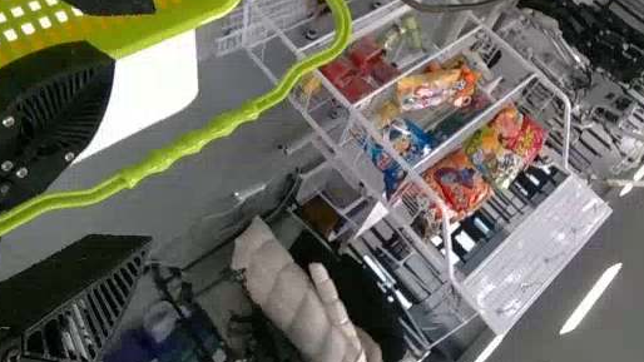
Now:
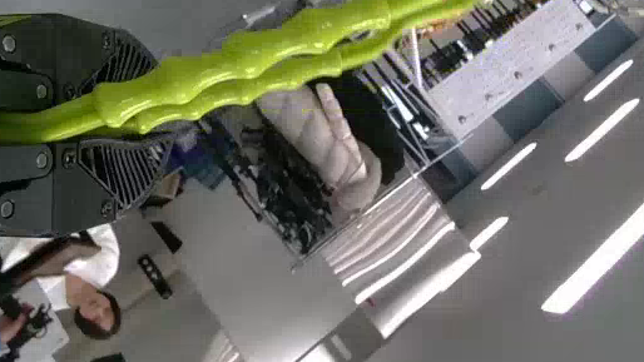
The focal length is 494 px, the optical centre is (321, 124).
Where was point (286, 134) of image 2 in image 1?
[276, 320]
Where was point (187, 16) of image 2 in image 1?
[180, 197]
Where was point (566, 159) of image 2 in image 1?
[561, 332]
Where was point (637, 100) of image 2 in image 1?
[619, 265]
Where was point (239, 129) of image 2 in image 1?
[227, 317]
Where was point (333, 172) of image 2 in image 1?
out of view
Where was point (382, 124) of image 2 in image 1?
[379, 304]
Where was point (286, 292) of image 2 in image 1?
out of view
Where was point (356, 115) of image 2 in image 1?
[352, 297]
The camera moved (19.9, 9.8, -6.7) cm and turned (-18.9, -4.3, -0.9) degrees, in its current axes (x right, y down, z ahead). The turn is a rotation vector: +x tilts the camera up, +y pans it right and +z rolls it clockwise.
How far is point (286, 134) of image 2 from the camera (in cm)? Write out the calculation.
Same point in image 1: (276, 320)
Lens distortion: small
Without the rotation = (276, 320) rotated by (18.9, 4.3, 0.9) degrees = (314, 147)
Shift in x = 314 - 286 = 28 px
Pixels from centre = 314 - 321 = -7 px
Depth = (focal length * move right - pixels from centre * move ahead) / shift = (494 * 19.9 - (-7) * (-6.7)) / 28 = (9830.6 - 46.9) / 28 = 9783.7 / 28 = 349.4 cm
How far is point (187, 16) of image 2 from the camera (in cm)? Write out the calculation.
Same point in image 1: (180, 197)
Lens distortion: small
Without the rotation = (180, 197) rotated by (18.9, 4.3, 0.9) degrees = (219, 31)
Shift in x = 219 - 187 = 32 px
Pixels from centre = 219 - 321 = -102 px
Depth = (focal length * move right - pixels from centre * move ahead) / shift = (494 * 19.9 - (-102) * (-6.7)) / 32 = (9830.6 - 683.4) / 32 = 9147.2 / 32 = 285.9 cm
